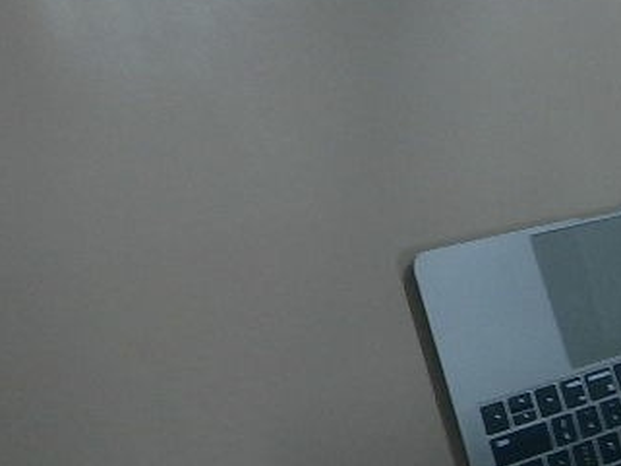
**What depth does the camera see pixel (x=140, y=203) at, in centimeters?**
46.2 cm.

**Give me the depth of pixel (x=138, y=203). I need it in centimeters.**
46.1 cm.

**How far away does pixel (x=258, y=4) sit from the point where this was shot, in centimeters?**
52.6 cm.

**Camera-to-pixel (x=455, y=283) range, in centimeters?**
51.8 cm.

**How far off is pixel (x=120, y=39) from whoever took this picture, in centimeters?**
48.4 cm.

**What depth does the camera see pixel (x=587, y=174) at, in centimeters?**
59.2 cm.

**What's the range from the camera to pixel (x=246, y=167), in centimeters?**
49.2 cm.

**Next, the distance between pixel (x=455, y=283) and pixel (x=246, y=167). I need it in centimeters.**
13.7 cm.

